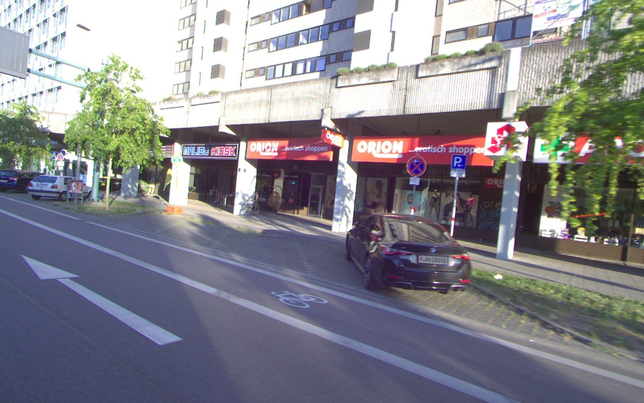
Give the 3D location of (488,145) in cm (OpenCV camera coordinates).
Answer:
(527, -170, 1119)

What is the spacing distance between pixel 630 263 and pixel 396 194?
11071 mm

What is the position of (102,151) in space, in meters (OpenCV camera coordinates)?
(-10.40, -2.26, 16.92)

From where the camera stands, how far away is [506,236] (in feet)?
40.5

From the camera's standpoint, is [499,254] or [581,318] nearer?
[581,318]

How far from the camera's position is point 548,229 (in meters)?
17.1

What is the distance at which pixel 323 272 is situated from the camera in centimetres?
820

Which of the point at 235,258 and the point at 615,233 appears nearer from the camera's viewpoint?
the point at 235,258

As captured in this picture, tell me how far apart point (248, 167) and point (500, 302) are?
665 inches

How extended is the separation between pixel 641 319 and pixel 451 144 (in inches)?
330

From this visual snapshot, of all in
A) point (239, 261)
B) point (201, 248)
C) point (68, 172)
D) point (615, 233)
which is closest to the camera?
point (239, 261)

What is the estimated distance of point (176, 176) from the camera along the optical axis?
995 inches

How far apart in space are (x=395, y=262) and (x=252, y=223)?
12.0 m

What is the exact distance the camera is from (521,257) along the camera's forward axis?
44.2 ft

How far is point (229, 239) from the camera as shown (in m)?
12.2

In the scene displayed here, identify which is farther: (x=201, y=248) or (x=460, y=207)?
(x=460, y=207)

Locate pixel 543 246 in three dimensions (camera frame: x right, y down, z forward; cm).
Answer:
(1036, 202, 1640)

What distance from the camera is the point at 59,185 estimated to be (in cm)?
2010

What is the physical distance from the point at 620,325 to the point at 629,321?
87cm

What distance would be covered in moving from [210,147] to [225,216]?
5821 millimetres

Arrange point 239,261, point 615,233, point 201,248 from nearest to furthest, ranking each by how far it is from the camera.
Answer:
point 239,261 < point 201,248 < point 615,233

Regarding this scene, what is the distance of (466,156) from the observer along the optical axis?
13360 millimetres

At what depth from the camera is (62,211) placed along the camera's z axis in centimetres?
1623
